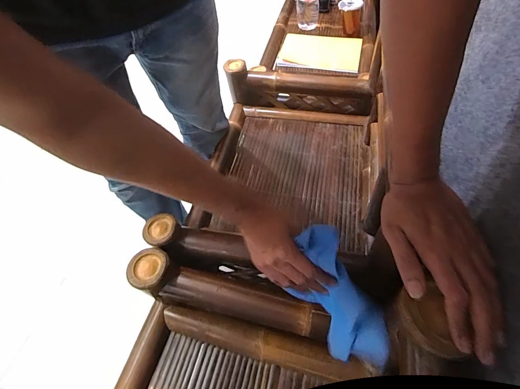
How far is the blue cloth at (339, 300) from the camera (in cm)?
43.0
